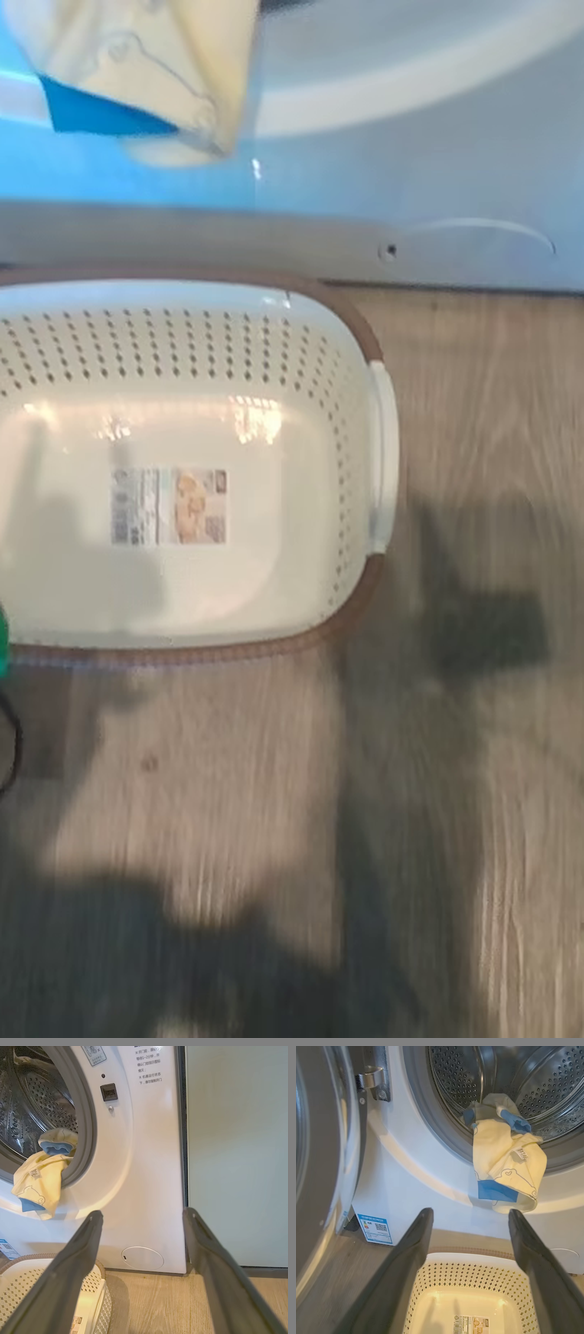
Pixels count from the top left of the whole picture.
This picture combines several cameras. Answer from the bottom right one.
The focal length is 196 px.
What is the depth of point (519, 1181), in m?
0.284
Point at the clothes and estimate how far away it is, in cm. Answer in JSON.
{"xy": [504, 1161], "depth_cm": 29.0}
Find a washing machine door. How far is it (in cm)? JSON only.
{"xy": [318, 1166], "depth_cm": 16.2}
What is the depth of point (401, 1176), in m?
0.333
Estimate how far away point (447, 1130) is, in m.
0.292
